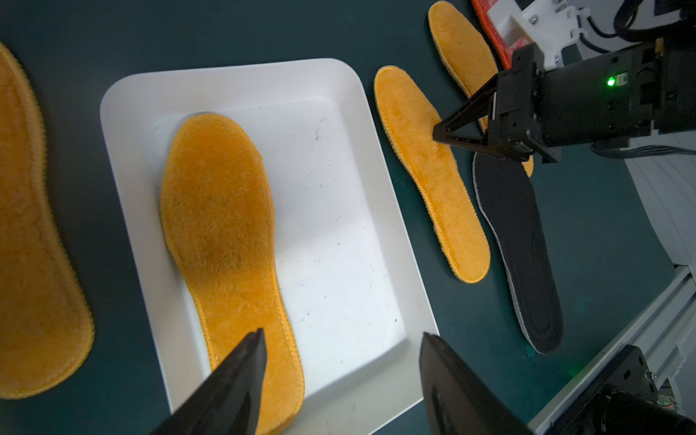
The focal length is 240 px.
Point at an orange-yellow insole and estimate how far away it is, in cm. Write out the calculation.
Position in the image: (409, 115)
Endpoints: (387, 66), (480, 279)
Size in the image = √((480 − 387)² + (279 − 66)²) = 232 px
Physical size ≈ 23.5 cm
Depth = focal length × physical size / size in the image = 240 × 23.5 / 232 = 24.3 cm
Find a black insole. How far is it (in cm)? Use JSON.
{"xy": [506, 198], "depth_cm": 28.8}
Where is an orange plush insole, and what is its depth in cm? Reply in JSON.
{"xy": [216, 203], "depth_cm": 18.4}
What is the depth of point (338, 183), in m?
0.230
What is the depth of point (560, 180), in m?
0.329
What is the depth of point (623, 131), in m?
0.151
